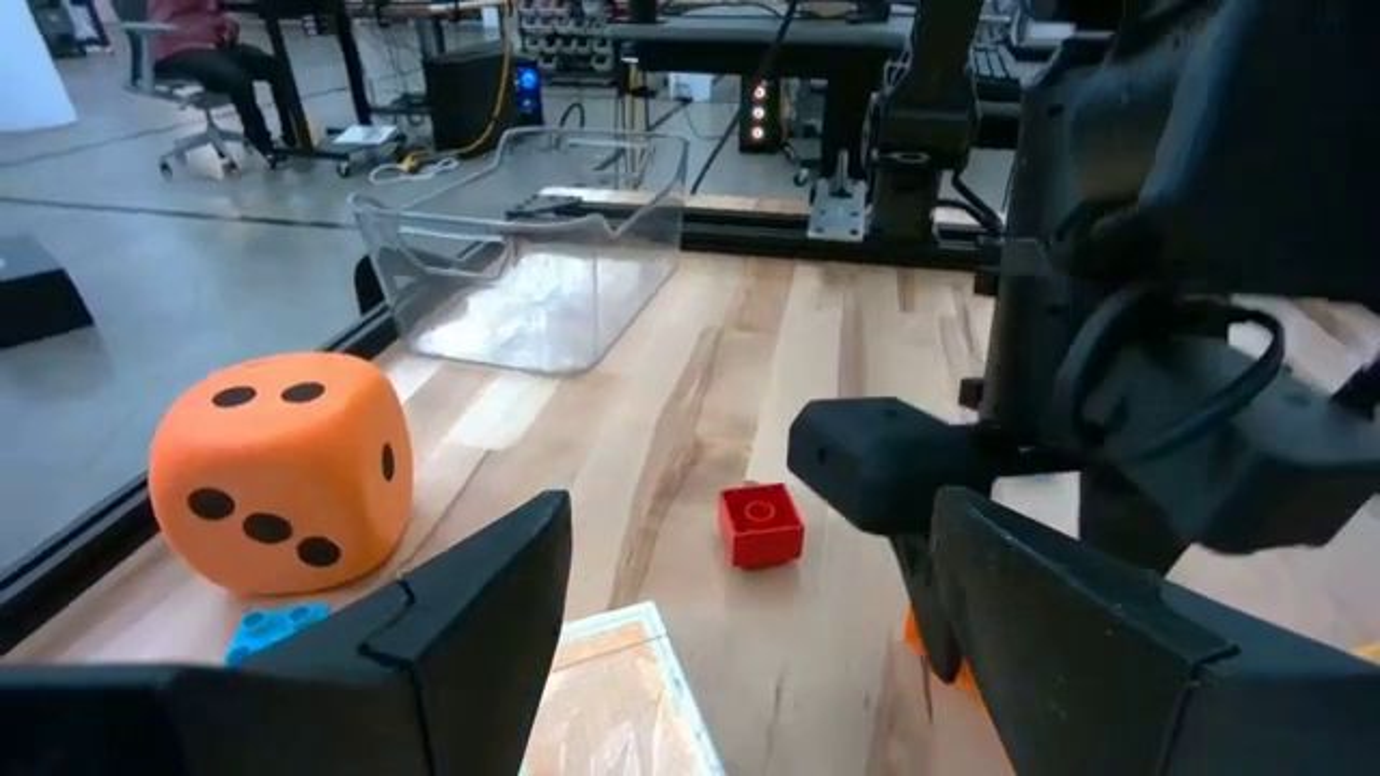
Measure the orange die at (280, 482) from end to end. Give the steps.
Real size ≈ 10.3 cm
Endpoints: (280, 356), (280, 593)
Size in pixels = 593 - 356 = 237 px
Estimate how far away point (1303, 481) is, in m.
0.141
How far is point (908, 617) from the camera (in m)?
0.285
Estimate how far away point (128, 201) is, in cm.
341.5
